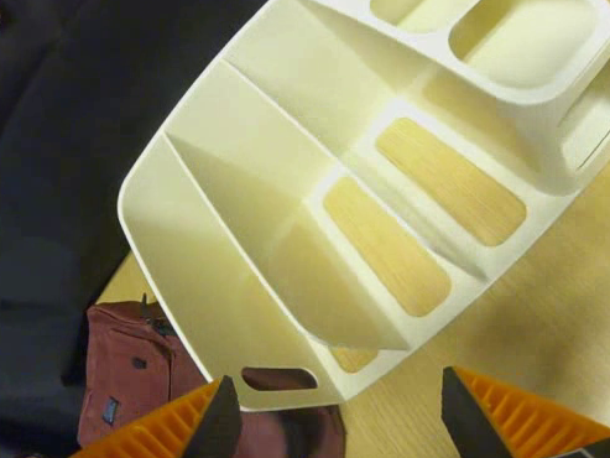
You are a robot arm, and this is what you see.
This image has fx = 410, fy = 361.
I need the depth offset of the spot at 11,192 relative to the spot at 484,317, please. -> The depth of the spot at 11,192 exceeds that of the spot at 484,317 by 18.4 centimeters.
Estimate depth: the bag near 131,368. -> In this image, the depth of the bag near 131,368 is roughly 41.0 centimeters.
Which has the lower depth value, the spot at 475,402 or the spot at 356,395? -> The spot at 475,402 and the spot at 356,395 differ in depth, and the closer of them is the spot at 475,402.
